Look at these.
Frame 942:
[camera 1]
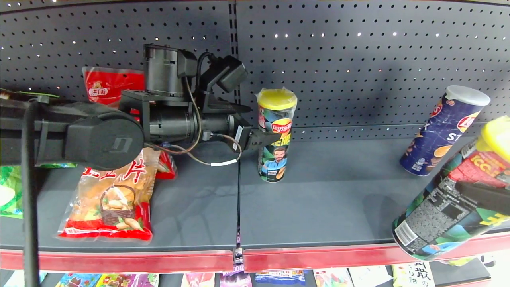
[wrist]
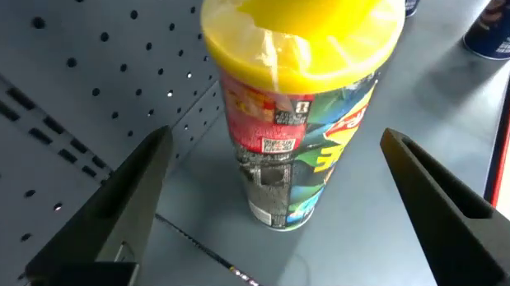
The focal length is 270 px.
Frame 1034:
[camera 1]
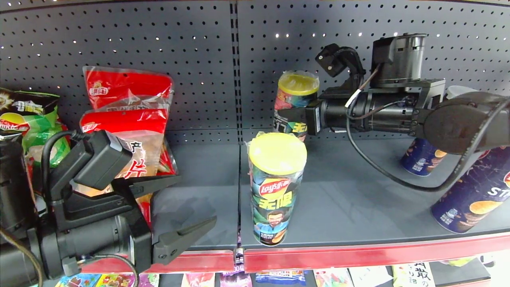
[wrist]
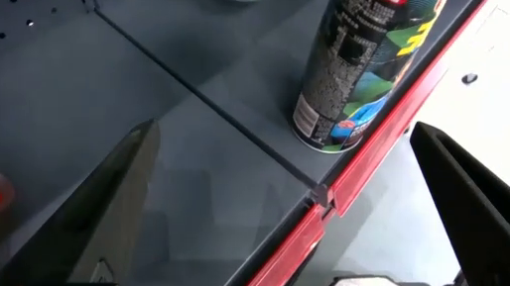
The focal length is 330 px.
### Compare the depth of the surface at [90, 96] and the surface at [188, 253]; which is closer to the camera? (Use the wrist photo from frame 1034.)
the surface at [188, 253]

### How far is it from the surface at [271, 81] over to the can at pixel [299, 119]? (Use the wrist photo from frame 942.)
23 millimeters

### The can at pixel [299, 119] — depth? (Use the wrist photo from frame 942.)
105 millimeters

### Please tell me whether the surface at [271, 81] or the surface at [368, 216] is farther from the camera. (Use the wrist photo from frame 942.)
the surface at [368, 216]

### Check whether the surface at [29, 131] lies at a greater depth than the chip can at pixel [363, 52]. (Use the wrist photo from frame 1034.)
yes

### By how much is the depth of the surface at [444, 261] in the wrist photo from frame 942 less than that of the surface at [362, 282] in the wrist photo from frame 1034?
809 millimeters

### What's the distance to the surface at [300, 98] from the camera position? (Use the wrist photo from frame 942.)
95 millimeters

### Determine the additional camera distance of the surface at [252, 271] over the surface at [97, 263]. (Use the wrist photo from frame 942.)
172 millimeters

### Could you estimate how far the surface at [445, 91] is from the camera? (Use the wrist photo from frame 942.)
340 millimeters

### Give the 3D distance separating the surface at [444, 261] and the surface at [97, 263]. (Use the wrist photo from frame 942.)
100 millimeters

